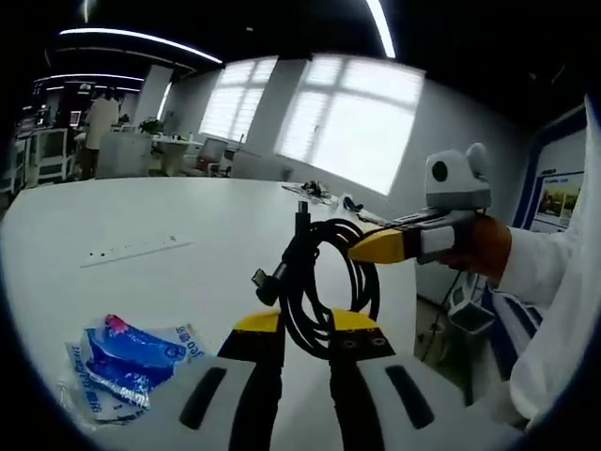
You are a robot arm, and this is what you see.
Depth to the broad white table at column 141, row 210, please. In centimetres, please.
45.5 cm

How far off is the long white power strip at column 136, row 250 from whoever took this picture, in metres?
0.313 m

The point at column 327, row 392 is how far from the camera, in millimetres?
207 mm

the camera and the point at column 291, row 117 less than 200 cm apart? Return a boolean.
false

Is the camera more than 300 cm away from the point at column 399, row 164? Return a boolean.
false

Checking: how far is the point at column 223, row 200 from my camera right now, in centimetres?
78.7 cm

